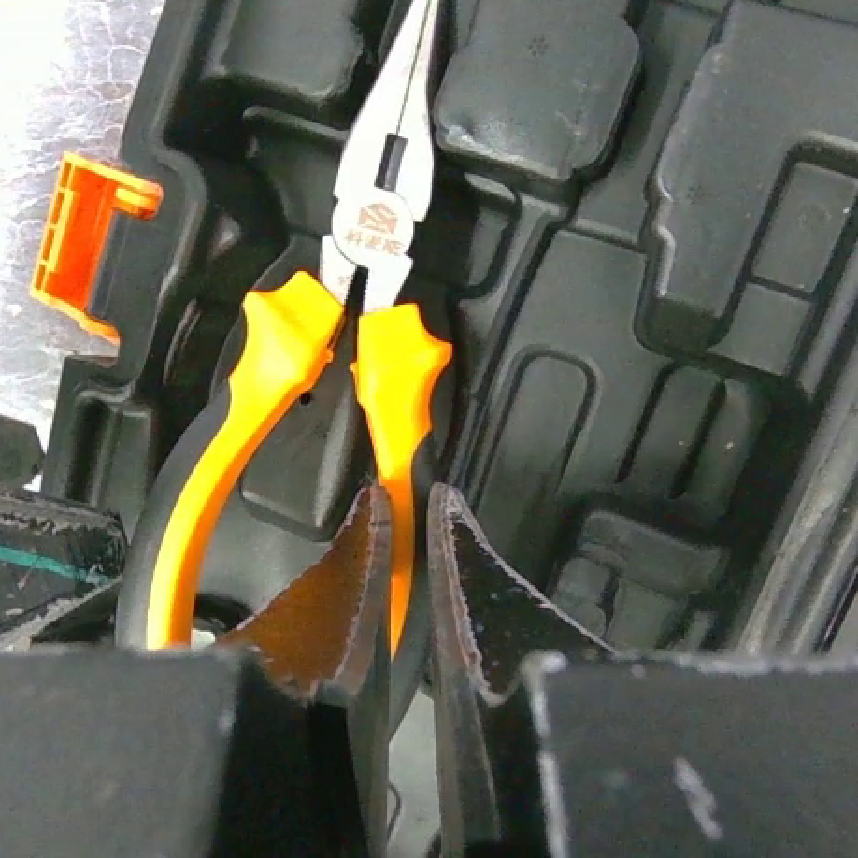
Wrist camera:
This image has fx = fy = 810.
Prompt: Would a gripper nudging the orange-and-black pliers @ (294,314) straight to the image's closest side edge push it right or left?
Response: left

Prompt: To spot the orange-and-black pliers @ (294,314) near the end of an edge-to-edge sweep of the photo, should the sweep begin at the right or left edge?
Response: right

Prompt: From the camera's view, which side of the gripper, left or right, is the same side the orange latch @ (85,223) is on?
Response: left

